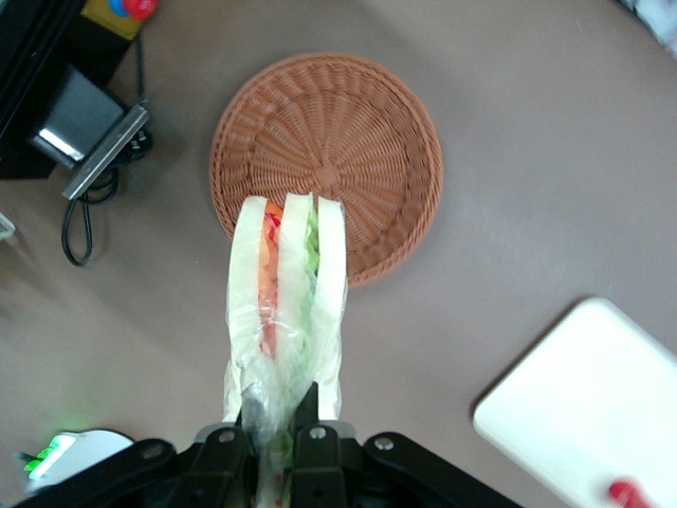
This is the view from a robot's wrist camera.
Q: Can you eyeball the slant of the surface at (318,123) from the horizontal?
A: 1°
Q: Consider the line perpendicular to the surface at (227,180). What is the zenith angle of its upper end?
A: 58°
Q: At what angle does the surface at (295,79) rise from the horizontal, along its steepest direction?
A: 55°
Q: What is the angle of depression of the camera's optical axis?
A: 78°
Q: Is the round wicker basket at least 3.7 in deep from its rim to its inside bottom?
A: No
